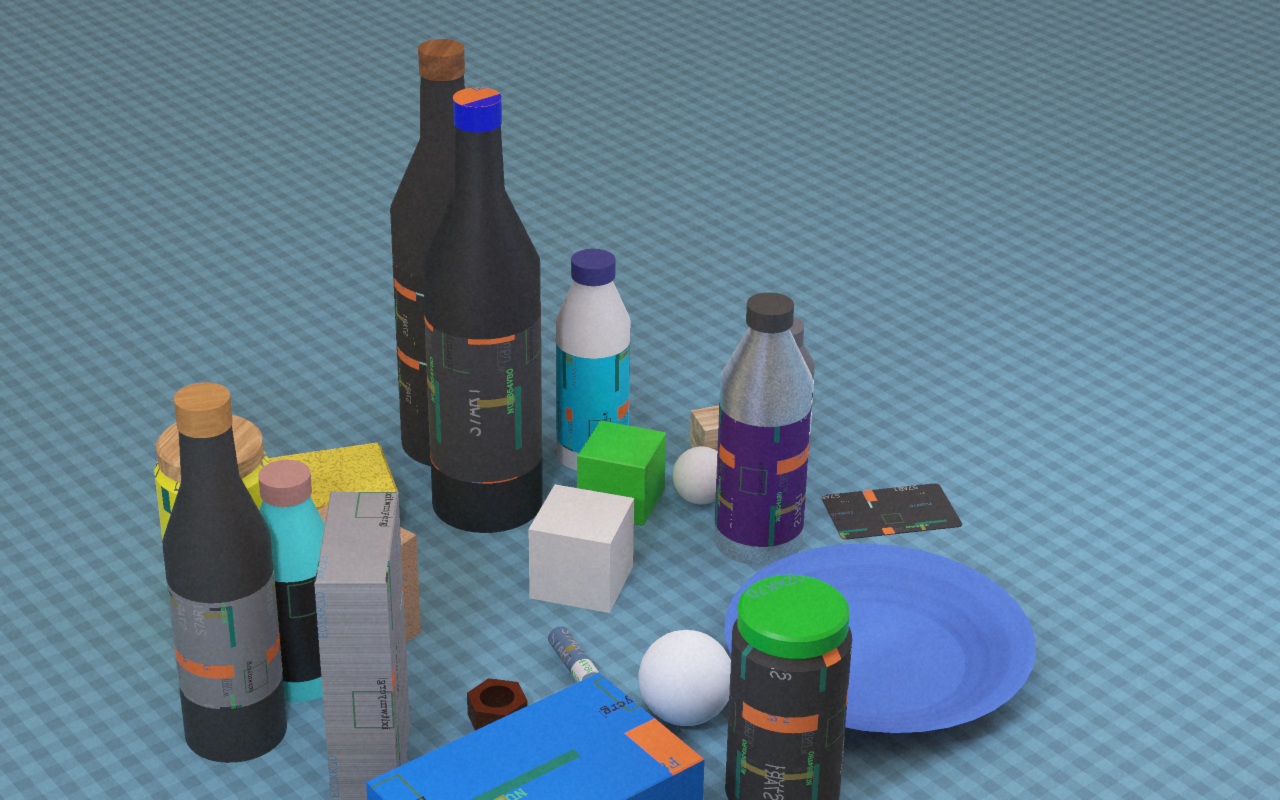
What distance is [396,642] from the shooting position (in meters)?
1.23

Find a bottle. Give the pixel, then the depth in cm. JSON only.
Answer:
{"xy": [590, 354], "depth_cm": 151.3}

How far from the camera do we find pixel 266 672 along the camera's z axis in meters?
1.27

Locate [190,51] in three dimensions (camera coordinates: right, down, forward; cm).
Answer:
(-44.6, -34.6, 220.6)

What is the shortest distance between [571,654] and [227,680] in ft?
0.71

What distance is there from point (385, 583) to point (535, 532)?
0.825 feet

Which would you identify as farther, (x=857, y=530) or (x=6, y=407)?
(x=6, y=407)

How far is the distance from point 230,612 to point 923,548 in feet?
1.60

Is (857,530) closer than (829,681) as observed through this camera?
No

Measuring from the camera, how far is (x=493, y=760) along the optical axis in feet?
3.95

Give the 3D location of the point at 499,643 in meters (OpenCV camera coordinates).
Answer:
(-0.088, 0.153, 1.394)

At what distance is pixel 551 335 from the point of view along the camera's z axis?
172.9 cm

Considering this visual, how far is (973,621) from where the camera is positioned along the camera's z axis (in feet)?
4.61

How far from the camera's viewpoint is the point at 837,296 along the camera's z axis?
1.79 metres

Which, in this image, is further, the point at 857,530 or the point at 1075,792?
the point at 857,530

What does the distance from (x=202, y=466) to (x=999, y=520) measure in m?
0.58

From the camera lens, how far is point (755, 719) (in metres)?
1.21

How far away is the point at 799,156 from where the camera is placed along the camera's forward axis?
2.02 m
